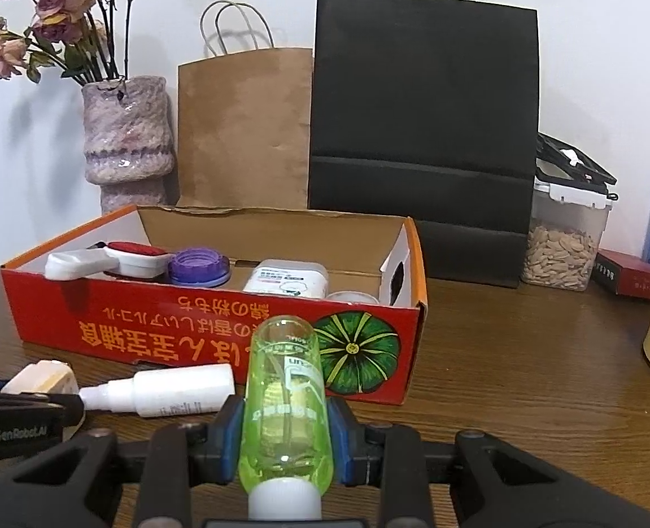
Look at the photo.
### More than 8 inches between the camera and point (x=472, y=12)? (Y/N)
Y

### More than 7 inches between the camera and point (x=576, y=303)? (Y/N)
Y

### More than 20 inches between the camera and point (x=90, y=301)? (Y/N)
N

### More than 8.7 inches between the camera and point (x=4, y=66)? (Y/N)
Y

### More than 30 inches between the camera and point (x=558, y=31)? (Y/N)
N

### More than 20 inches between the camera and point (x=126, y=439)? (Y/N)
N

